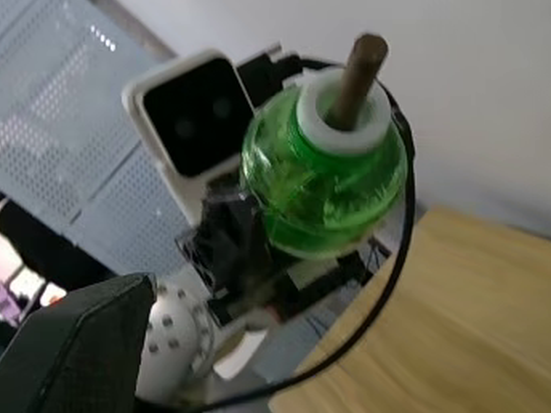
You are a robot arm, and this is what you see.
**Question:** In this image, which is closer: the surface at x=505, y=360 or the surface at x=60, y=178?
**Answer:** surface at x=505, y=360

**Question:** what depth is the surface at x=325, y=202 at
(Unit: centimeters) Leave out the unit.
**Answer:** 14.8

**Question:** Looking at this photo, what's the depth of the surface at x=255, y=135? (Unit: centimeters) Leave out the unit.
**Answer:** 15.3

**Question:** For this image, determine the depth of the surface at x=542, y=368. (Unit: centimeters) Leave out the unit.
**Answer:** 44.7

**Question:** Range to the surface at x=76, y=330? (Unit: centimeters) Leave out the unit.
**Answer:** 7.8

